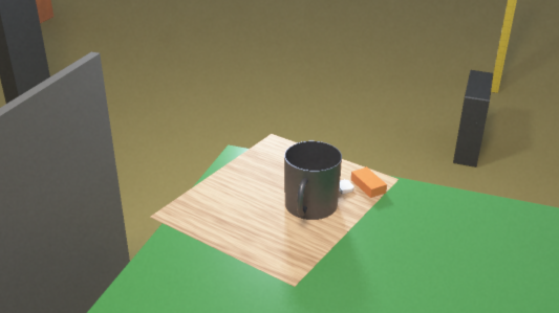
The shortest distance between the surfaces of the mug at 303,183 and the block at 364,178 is 5.7 cm.
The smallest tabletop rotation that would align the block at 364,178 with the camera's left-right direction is 63 degrees.
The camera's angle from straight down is 58 degrees.
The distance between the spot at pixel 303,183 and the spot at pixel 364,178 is 18.0 cm.
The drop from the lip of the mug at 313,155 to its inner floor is 9.5 cm.
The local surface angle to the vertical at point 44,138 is 0 degrees.
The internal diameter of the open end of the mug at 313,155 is 9.7 cm.
